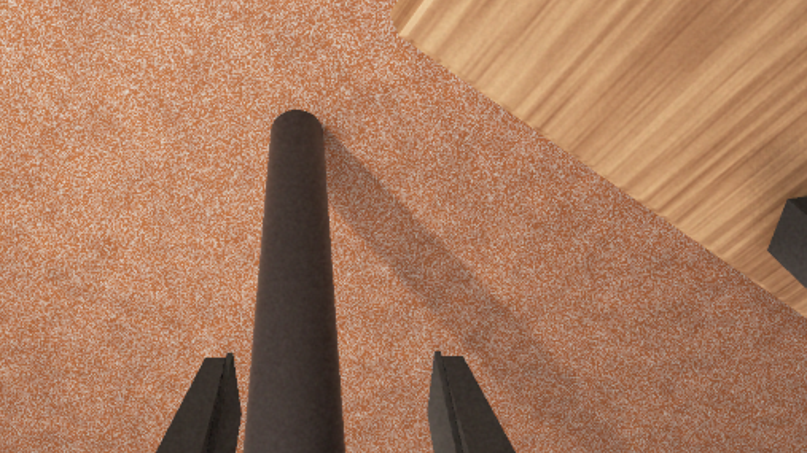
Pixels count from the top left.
Where does point x=731, y=186 sit, left or right, with respect to the gripper?
right
Relative to the TCP, is point x=715, y=29 off to the right? (Y/N)
Y
Find the distance between point x=731, y=186 and the camera.
about 0.245 m
How much more must the gripper move forward for its fingers to be level with point x=715, y=29?
about 0.131 m
